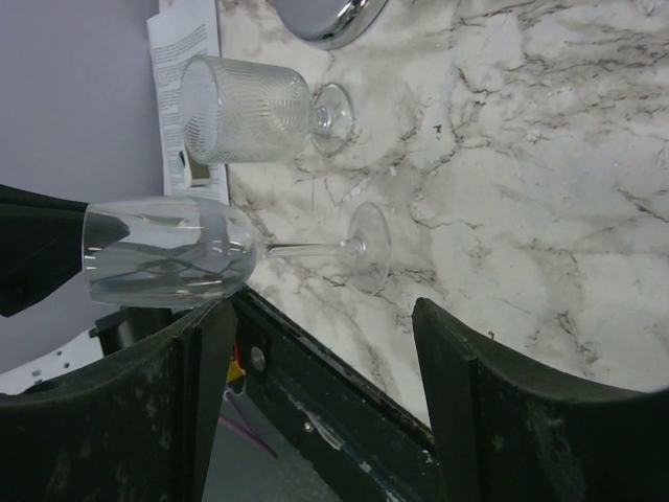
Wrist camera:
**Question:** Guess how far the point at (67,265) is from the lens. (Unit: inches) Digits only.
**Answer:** 9.7

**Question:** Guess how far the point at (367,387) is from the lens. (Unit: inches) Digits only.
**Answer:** 13.9

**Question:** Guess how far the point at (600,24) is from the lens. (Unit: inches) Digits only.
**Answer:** 7.4

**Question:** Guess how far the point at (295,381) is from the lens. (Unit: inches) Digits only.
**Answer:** 17.3

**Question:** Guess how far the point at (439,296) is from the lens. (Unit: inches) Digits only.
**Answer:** 11.0

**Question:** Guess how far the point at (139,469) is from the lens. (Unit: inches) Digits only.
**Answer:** 3.1

